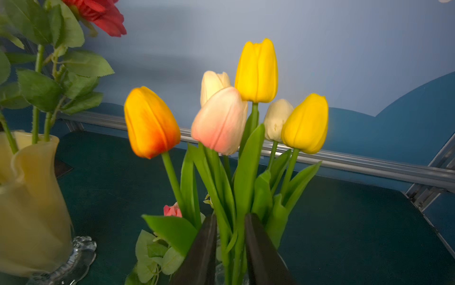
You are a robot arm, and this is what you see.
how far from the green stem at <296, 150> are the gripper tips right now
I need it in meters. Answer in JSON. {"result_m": 0.088}
